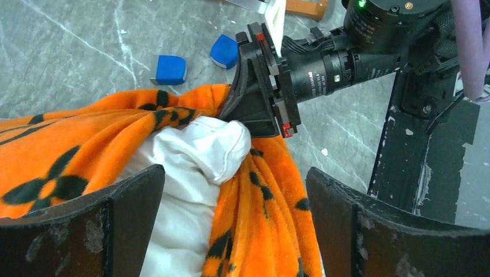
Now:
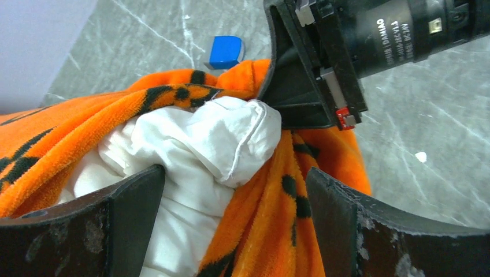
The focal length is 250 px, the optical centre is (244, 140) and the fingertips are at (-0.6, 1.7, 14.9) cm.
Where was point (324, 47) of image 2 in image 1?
[280, 86]
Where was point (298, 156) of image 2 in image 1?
[253, 157]
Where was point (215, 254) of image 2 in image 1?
[219, 231]
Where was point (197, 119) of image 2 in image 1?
[198, 135]
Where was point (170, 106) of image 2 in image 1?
[167, 126]
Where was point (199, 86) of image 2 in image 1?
[182, 108]
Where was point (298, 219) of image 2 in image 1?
[265, 201]
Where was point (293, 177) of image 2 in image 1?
[255, 173]
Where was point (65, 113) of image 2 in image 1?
[73, 135]
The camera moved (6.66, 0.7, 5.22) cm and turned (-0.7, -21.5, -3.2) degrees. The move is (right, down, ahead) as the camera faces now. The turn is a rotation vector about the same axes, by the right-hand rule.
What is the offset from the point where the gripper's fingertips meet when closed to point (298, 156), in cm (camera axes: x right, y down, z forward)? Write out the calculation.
Same point in image 1: (253, 157)
Lens distortion: small
With the camera's turn undone = (253, 157) rotated by (0.7, 21.5, 3.2) degrees = (352, 159)
Shift in x = 352 − 298 = 54 px
Pixels from centre = 352 − 244 = 108 px
Depth = (focal length × move right − pixels from centre × move ahead) / shift = (250 × 6.66 − 108 × 5.22) / 54 = (1665 − 563.76) / 54 = 1101.24 / 54 = 20.4 cm
Right of the camera = (x − centre x) × depth / focal length = (298 − 244) × 20.4 / 250 = 4.4 cm
Down from the camera = (y − centre y) × depth / focal length = (156 − 140) × 20.4 / 250 = 1.3 cm
Offset = (right, down, depth) − fingertips = (4.4, 1.3, 20.4) − (-0.6, 1.7, 14.9) = (5.0, -0.4, 5.5) cm
Would the fingertips close on that exact spot? no
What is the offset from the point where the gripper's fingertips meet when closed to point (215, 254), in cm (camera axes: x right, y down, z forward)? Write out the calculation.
Same point in image 1: (219, 231)
Lens distortion: small
With the camera's turn undone = (219, 231) rotated by (0.7, 21.5, 3.2) degrees = (309, 231)
Shift in x = 309 − 215 = 94 px
Pixels from centre = 309 − 244 = 65 px
Depth = (focal length × move right − pixels from centre × move ahead) / shift = (250 × 6.66 − 65 × 5.22) / 94 = (1665 − 339.3) / 94 = 1325.7 / 94 = 14.1 cm
Right of the camera = (x − centre x) × depth / focal length = (215 − 244) × 14.1 / 250 = -1.6 cm
Down from the camera = (y − centre y) × depth / focal length = (254 − 140) × 14.1 / 250 = 6.4 cm
Offset = (right, down, depth) − fingertips = (-1.6, 6.4, 14.1) − (-0.6, 1.7, 14.9) = (-1.0, 4.7, -0.8) cm
Would the fingertips close on that exact spot? no
